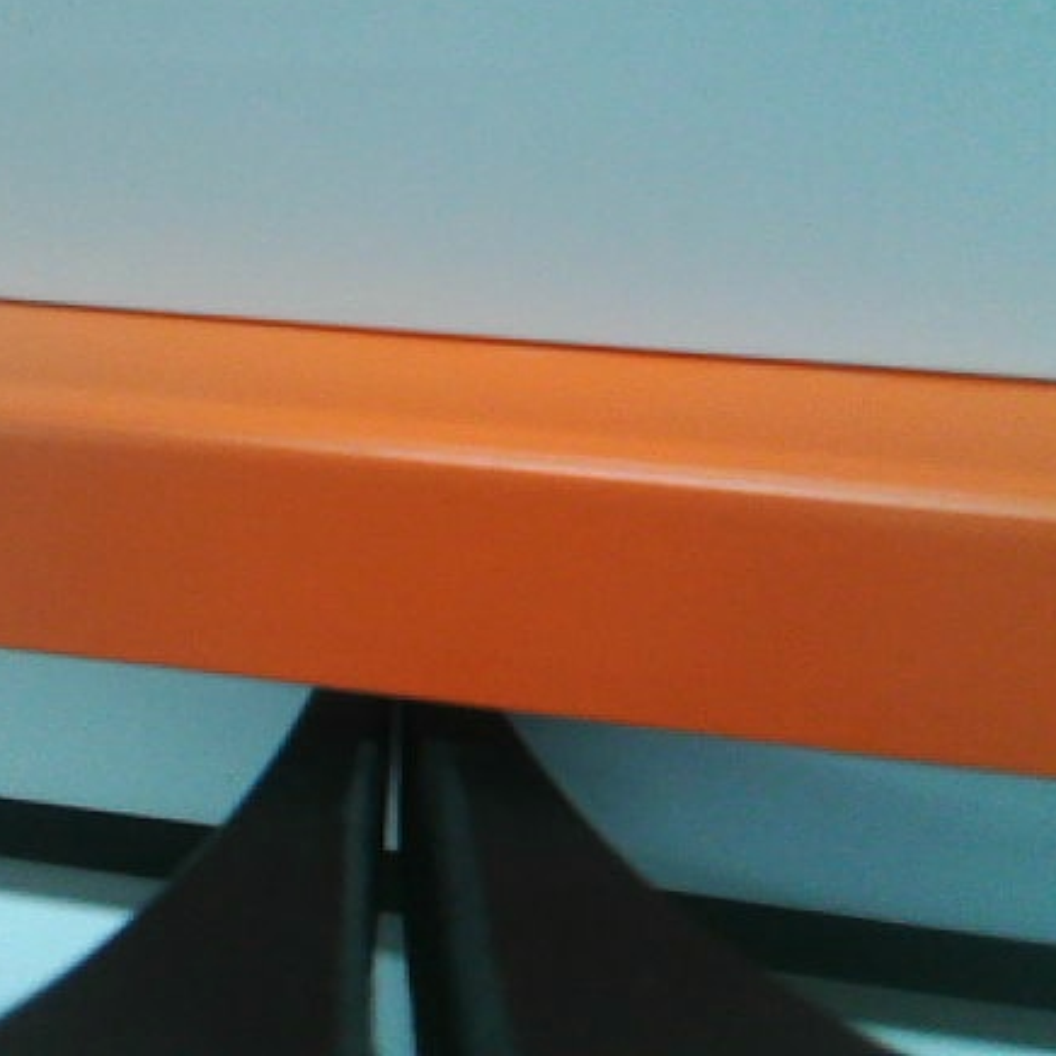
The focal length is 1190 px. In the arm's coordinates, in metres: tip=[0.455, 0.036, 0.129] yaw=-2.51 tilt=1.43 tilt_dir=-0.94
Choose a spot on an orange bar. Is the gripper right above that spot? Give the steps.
Orange bar: at (398, 526)
Where the gripper would land: (400, 735)
Offset right in the picture ≈ 0.000 m
Offset up in the picture ≈ -0.019 m, after correcting for the viewing angle (in raw pixels, the point is above the landing spot)
Picture right, in the arm's axes = (cos(yaw), sin(yaw)) = (cos(-2.51), sin(-2.51)) = (-0.807, -0.590)
Picture up, in the arm's axes = (-sin(yaw), cos(yaw)) = (0.590, -0.807)
Move = offset right × picture right + offset up × picture up = 0.000 × (-0.807, -0.590) + (-0.019) × (0.590, -0.807) = (-0.011, 0.015) m
Goal = tip + move = (0.455, 0.036) + (-0.011, 0.015) = (0.444, 0.051) m
Length of the move = √((-0.011)² + 0.015²) = 0.019 m
Lined up (within 0.02 m)? 0.019 < 0.02, so yes
